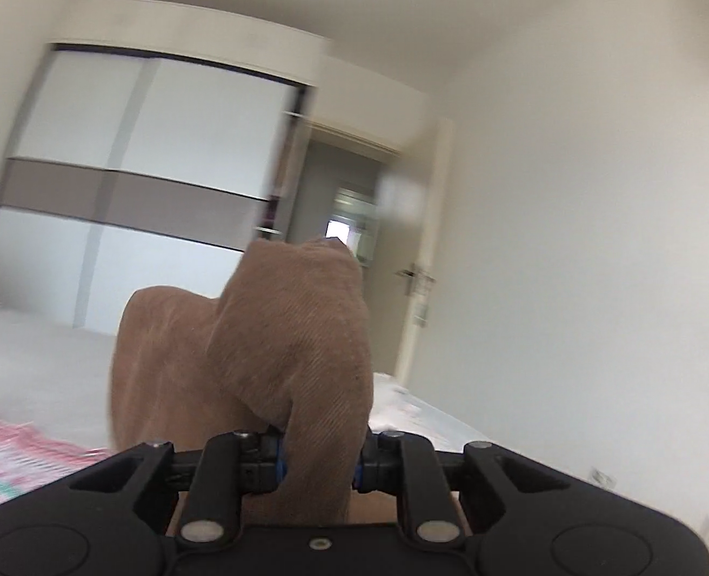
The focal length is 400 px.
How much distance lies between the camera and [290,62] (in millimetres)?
2072

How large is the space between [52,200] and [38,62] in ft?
3.057

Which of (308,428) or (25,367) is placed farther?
(25,367)

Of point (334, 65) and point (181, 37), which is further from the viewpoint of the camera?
point (334, 65)

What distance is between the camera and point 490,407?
1632 mm

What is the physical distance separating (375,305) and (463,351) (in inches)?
34.34

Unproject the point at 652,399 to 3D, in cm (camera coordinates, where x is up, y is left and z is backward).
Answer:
(-32.8, -97.3, -100.1)

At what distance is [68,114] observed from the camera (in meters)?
1.664

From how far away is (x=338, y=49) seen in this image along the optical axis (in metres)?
2.554

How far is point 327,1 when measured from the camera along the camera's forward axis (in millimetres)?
2065

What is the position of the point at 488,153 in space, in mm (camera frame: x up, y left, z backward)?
(700, -698, -1928)

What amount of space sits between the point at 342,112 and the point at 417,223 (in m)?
1.038

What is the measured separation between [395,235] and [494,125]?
945 millimetres

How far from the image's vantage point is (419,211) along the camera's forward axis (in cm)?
231.8

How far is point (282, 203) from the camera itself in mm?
2099

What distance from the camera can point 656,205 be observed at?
108.2cm

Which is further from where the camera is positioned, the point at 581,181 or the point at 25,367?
the point at 581,181

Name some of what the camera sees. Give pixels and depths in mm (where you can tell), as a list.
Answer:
- open door [413,258]: 2262 mm
- white wardrobe [138,182]: 1809 mm
- grey sheet [3,367]: 554 mm
- large brown garment [272,345]
